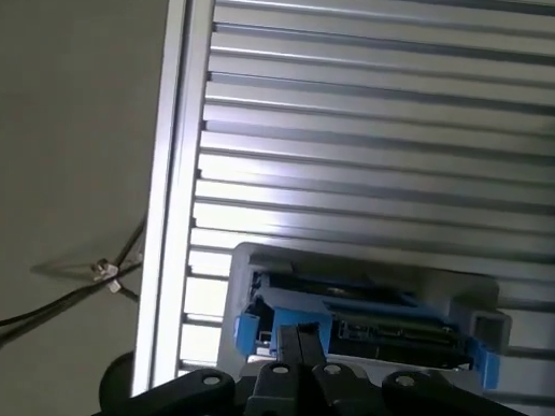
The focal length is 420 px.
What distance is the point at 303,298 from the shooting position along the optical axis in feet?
0.687

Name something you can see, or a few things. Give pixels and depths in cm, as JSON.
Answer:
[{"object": "disk", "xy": [376, 317], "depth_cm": 20.9}]

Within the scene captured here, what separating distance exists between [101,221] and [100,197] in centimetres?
7.0

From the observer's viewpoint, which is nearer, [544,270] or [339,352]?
[339,352]

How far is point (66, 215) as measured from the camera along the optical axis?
1.164 m

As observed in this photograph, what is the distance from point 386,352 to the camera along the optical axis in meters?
0.192

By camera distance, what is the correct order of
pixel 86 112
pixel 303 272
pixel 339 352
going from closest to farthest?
1. pixel 339 352
2. pixel 303 272
3. pixel 86 112

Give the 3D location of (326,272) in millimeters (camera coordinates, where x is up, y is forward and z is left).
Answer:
(-53, 344, -40)

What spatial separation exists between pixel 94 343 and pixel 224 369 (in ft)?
3.308

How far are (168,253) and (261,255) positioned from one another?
7.8 cm

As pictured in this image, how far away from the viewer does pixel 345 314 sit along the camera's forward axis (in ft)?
0.673

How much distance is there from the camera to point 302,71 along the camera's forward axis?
0.344 m

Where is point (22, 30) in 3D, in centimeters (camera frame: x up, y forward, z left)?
(49.8, 115.3, 71.8)

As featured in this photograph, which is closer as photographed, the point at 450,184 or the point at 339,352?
the point at 339,352

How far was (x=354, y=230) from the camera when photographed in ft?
1.137

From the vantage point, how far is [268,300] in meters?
0.196

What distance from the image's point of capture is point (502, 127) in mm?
345

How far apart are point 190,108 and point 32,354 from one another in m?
1.165
